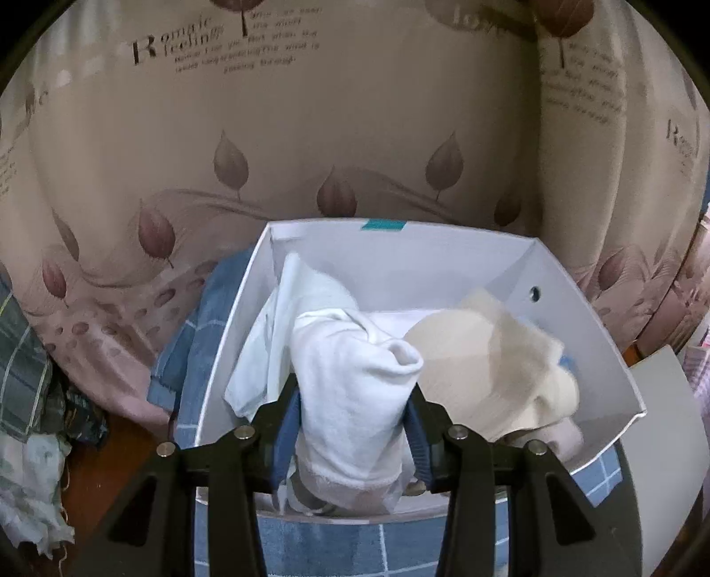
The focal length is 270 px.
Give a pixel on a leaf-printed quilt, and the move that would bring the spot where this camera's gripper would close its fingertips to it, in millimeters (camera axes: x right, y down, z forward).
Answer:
(266,133), offset (-105, -251, 152)

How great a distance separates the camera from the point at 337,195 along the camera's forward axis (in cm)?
36.8

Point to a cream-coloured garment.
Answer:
(484, 355)

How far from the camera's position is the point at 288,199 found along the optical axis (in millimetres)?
370

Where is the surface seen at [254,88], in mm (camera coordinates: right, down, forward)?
(-111, -253, 228)

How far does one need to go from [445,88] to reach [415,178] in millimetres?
137

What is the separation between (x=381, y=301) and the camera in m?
0.299

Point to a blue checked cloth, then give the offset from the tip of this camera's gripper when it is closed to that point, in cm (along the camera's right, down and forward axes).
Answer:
(209, 320), offset (-16.4, -1.7, 15.7)

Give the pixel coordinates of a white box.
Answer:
(590,320)

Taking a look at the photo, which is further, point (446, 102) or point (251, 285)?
point (446, 102)

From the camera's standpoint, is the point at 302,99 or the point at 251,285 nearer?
the point at 251,285

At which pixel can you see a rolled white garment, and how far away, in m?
(351, 391), 0.096 m

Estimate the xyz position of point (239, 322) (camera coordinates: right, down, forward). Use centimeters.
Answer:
(-6.9, 1.1, 16.0)

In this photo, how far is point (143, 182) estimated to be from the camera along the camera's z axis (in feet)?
0.889

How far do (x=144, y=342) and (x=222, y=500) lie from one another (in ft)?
1.629

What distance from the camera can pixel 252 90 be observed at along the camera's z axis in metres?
0.230

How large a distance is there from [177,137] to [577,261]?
0.523 m

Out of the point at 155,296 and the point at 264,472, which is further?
the point at 155,296

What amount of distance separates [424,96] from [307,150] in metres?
0.163

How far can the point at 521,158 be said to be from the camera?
0.296 meters

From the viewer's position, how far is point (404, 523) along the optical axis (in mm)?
155

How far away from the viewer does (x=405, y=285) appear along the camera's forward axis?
28.6cm
